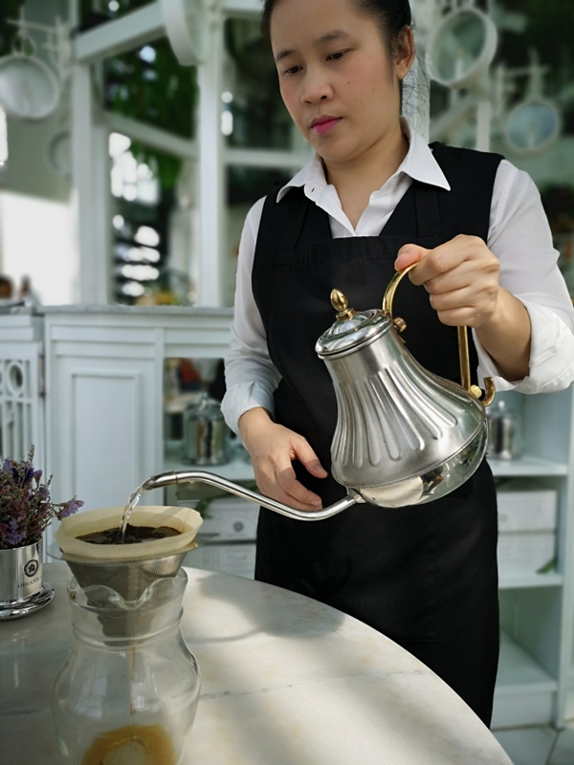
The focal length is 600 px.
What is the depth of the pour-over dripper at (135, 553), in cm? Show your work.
Endpoints: (52, 547), (195, 547)
Actual size ≈ 10.4 cm
Size in pixels = 195 - 52 = 143 px
Depth = focal length * actual size / size in pixels = 600 * 10.4 / 143 = 43.6 cm
